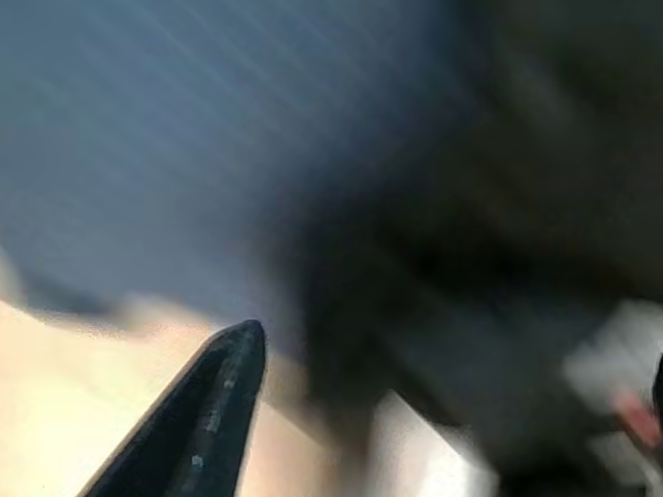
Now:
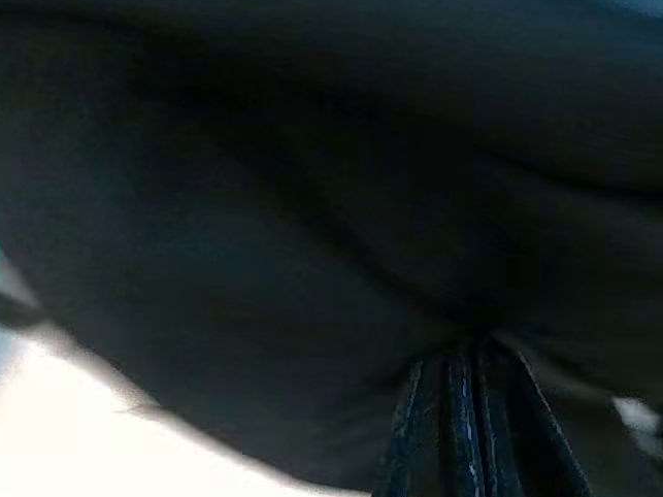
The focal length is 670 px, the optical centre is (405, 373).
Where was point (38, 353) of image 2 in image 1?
out of view
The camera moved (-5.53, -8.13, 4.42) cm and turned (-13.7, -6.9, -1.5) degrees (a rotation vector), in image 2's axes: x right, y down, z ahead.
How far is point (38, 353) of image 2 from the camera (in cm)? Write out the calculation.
Match in image 1: out of view, so can't triangulate
Estimated depth ≈ 69.3 cm
